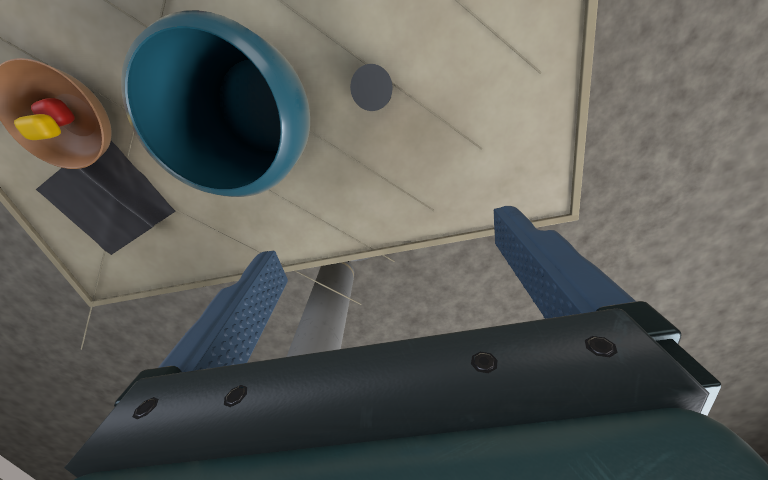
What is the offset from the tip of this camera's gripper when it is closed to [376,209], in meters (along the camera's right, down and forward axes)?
(-0.015, -0.063, 0.428)

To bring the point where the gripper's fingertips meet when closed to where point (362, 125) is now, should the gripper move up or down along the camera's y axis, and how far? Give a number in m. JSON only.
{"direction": "up", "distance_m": 0.200}

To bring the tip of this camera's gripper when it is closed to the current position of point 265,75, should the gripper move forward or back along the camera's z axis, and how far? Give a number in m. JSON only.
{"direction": "forward", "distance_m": 0.171}

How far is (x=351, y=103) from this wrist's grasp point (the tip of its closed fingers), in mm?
416

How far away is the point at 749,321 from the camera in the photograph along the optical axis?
161.3cm

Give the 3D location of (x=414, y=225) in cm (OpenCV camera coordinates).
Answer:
(6.1, -2.9, 59.5)

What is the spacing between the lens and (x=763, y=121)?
1157mm

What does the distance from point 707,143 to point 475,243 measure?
98.0 centimetres

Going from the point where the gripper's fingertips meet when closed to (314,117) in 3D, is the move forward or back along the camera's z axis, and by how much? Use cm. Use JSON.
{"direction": "forward", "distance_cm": 35.3}

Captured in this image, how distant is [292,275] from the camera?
1.524m

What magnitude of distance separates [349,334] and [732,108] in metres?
1.936

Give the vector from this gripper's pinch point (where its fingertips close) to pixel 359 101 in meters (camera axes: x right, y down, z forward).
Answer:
(-0.033, -0.191, 0.250)

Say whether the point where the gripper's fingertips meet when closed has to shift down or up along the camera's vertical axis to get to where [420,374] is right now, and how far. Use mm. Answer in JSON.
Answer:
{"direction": "down", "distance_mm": 22}

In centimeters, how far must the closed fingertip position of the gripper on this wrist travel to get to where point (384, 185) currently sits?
41.9

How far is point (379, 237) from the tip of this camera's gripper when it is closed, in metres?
0.456

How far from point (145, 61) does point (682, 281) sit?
2167 mm

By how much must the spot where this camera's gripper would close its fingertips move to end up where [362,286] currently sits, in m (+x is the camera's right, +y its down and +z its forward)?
(-0.112, 0.238, 1.396)

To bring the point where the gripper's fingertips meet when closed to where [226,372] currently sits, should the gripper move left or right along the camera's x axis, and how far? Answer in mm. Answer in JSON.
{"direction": "left", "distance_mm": 36}

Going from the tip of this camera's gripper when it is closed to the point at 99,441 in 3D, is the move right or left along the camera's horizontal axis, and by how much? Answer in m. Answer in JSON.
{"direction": "left", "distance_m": 0.056}

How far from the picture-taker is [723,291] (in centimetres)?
152.5
